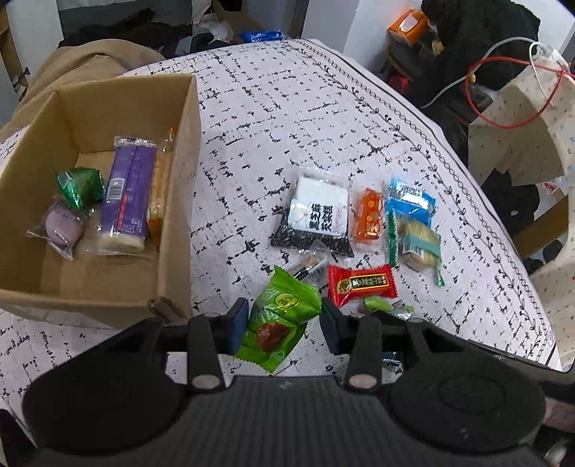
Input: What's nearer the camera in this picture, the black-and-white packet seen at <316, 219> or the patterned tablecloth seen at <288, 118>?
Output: black-and-white packet
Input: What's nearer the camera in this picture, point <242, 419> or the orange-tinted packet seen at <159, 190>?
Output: point <242, 419>
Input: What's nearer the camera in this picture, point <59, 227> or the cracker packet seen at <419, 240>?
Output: point <59, 227>
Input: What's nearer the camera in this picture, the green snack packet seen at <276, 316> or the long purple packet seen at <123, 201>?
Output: green snack packet
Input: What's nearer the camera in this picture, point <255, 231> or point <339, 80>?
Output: point <255, 231>
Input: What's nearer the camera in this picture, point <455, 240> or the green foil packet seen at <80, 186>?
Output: green foil packet seen at <80, 186>
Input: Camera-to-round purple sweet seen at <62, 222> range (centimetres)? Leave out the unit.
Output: 16.9
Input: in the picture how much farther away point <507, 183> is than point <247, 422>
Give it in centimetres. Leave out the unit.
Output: 60.7
